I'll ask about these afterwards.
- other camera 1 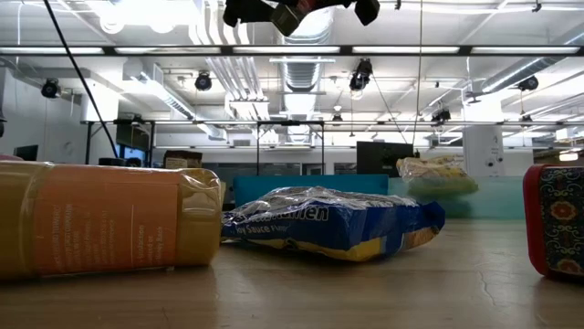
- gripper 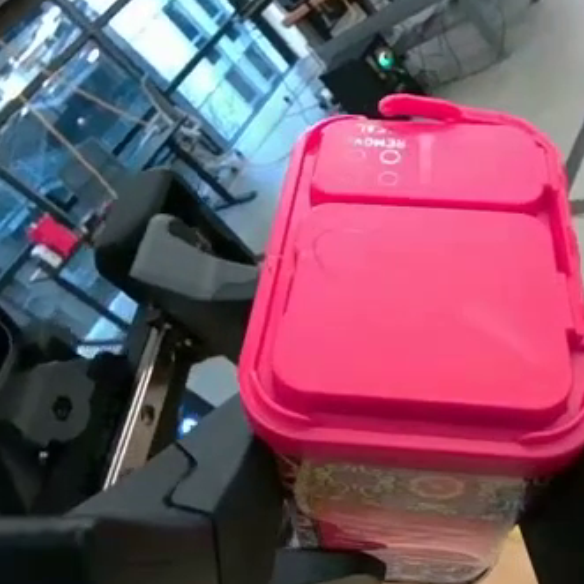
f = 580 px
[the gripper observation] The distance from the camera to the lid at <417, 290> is 8.0 centimetres.
